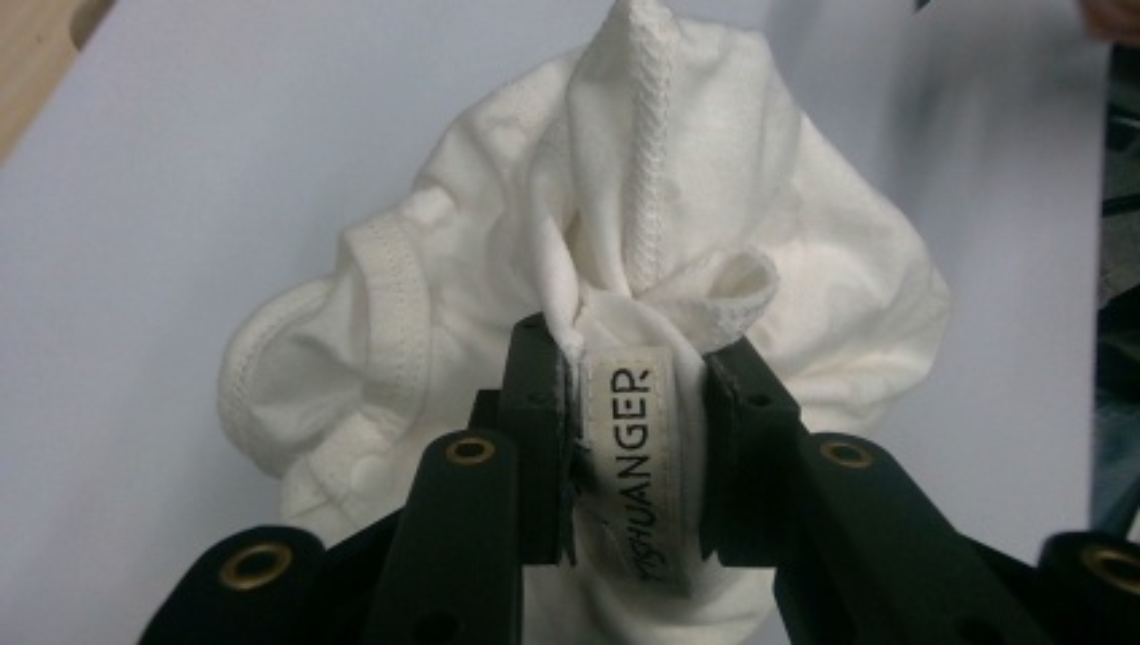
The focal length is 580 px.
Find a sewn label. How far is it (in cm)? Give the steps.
Position in the image: (646, 544)
Edge pixels: (596, 472), (677, 467)
Size in pixels = √((677 − 596)² + (472 − 467)²) = 81 px
Physical size ≈ 1.2 cm
Depth = focal length × physical size ÷ size in pixels = 580 × 1.2 ÷ 81 = 8.6 cm
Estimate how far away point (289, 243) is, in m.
0.255
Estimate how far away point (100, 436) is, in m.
0.227
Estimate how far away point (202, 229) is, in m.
0.253
